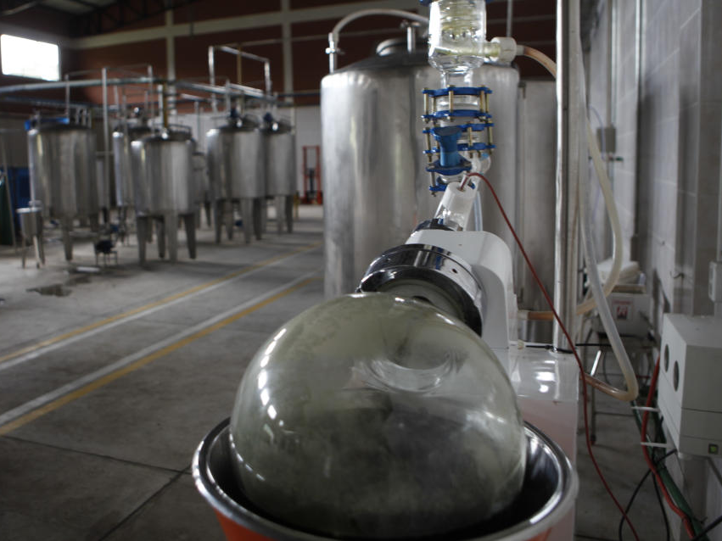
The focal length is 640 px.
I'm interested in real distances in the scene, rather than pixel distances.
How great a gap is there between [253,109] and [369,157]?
47.3 feet

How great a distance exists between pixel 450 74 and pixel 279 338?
5.75 feet

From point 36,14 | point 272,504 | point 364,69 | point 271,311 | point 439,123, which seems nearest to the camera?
point 272,504

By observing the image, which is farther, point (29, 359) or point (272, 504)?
point (29, 359)

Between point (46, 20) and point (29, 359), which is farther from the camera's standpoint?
point (46, 20)

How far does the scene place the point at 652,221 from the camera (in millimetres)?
4096

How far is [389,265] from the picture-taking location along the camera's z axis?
119 centimetres

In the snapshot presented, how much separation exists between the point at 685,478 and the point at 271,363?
8.16ft

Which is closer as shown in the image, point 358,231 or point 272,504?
point 272,504

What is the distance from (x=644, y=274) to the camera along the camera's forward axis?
14.0ft

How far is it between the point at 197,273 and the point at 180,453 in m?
5.36

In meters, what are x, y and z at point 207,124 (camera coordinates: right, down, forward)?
(-4.65, -4.44, 19.38)

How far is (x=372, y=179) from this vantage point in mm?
3382

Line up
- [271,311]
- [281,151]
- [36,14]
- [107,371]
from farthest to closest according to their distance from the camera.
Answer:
[36,14] → [281,151] → [271,311] → [107,371]

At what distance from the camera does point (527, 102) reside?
4280mm

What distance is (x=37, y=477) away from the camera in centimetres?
305

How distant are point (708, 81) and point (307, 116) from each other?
17.4 meters

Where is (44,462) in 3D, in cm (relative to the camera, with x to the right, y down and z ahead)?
(-158, 96, 321)

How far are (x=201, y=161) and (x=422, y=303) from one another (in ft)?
42.3

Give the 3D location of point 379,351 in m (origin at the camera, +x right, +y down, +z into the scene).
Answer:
(0.02, 0.09, 0.71)

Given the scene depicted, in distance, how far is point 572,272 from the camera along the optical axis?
1998 mm

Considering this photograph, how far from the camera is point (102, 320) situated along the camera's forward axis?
6.03m

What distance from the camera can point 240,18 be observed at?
61.0ft
